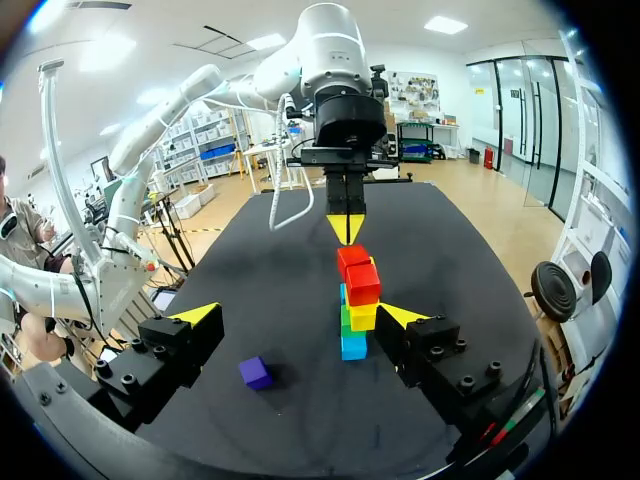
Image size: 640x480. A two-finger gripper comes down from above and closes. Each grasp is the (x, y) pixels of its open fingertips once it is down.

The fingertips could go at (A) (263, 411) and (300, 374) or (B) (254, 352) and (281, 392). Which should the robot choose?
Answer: B

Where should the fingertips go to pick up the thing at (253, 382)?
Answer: [[241, 382], [277, 368]]

